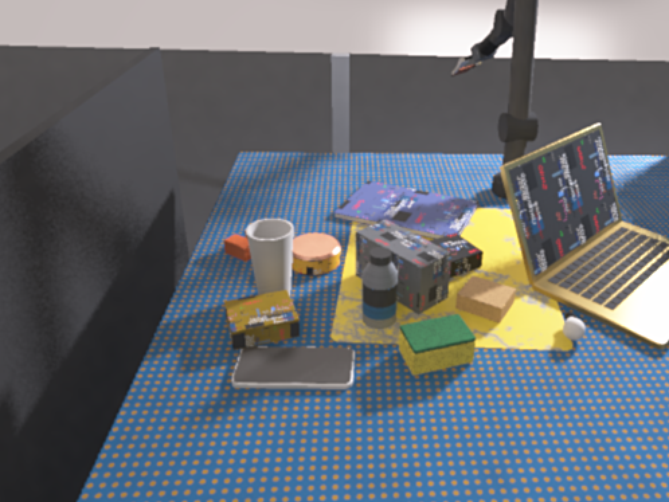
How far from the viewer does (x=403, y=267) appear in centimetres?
87.0

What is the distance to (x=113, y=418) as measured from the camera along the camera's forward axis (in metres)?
1.140

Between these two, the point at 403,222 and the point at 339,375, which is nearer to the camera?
the point at 339,375

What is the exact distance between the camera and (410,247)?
0.888 m

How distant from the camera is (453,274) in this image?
0.960m

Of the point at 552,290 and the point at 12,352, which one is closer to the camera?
the point at 12,352

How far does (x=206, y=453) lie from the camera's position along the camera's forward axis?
2.244ft

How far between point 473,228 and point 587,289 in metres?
0.260

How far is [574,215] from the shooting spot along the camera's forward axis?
994 mm

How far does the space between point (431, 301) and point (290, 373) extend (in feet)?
0.785

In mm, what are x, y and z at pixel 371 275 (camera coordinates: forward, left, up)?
(820, -51, -33)

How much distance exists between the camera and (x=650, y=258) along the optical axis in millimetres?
976

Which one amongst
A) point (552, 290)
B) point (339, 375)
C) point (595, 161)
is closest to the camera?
point (339, 375)

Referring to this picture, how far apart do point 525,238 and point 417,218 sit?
0.255 meters

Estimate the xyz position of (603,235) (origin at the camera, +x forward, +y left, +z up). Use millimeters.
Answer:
(1047, -484, 26)

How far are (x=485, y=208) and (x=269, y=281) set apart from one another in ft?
1.635

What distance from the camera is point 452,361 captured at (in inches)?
30.53

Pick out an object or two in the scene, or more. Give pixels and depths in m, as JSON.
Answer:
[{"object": "cup", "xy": [272, 254], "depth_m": 0.862}, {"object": "box", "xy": [410, 262], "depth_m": 0.854}, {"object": "book", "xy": [409, 210], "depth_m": 1.149}]
